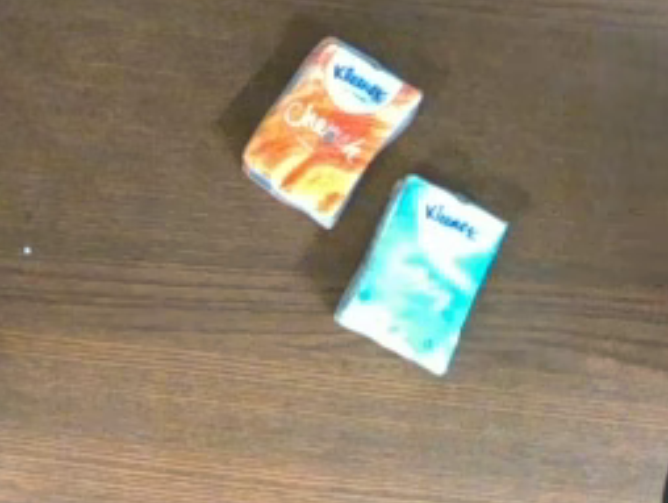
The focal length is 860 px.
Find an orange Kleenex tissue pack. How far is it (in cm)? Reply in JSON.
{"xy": [340, 114], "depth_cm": 39.8}
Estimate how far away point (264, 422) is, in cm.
39.4
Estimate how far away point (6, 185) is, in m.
0.413
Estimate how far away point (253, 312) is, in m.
0.404
